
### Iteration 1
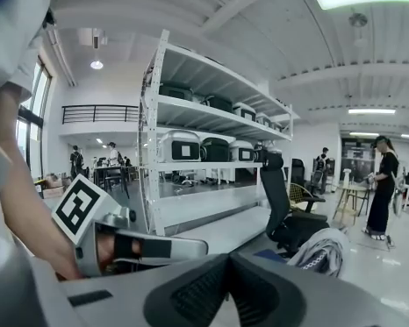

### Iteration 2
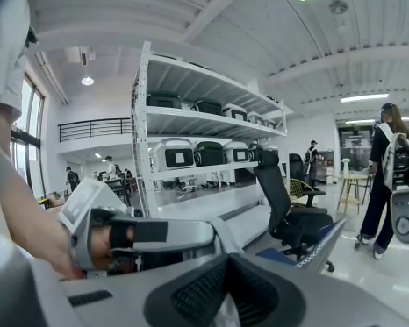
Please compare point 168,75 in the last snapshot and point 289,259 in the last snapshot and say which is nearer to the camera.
point 289,259 in the last snapshot

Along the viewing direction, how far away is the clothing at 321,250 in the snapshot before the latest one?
approximately 0.7 feet

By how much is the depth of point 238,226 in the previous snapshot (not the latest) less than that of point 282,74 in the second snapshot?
2.2 feet

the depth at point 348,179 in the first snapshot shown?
approximately 4.7 feet

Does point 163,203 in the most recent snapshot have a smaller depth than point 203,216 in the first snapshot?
no

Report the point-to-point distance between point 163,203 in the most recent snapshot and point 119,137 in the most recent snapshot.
approximately 14.2 feet

